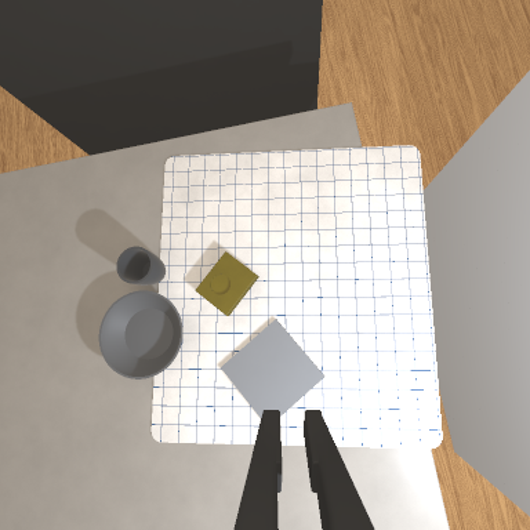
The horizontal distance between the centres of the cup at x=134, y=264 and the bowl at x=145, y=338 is 8.8 cm.
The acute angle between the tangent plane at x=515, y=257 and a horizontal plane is 90°.
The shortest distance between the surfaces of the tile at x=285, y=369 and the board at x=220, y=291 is 4.6 cm.
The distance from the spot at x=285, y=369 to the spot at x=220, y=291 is 13.6 cm.
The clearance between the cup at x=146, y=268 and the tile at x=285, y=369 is 14.7 cm.
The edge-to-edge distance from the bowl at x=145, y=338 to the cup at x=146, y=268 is 0.7 cm.
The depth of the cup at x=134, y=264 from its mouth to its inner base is 5.5 cm.
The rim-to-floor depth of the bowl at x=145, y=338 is 2.5 cm.
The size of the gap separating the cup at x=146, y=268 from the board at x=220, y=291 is 5.2 cm.
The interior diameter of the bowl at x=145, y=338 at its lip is 11.0 cm.
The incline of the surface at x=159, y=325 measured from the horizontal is 0°.
